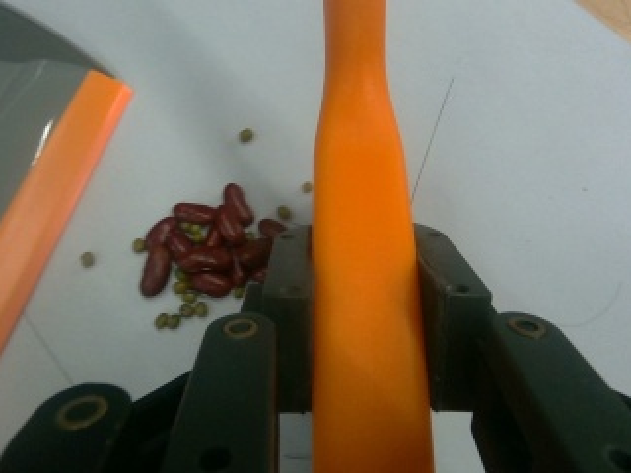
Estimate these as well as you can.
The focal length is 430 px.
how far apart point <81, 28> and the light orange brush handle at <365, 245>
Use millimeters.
Around 170mm.
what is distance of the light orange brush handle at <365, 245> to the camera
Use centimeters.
Around 8.9cm.
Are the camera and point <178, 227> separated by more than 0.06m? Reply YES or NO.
YES.
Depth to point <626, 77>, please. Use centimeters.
Around 21.7cm.
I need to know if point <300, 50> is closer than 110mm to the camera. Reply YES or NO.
NO.
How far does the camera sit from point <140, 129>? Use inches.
Around 6.6in.
